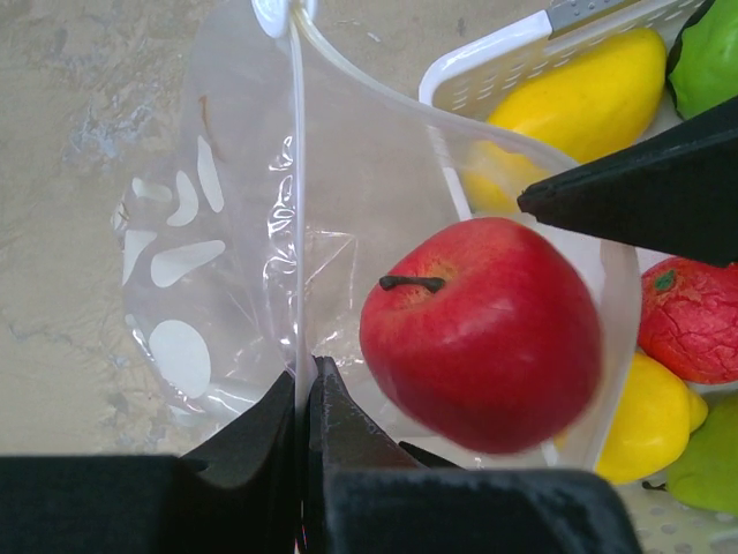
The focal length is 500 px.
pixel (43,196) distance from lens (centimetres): 35
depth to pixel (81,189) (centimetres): 35
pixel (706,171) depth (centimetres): 11
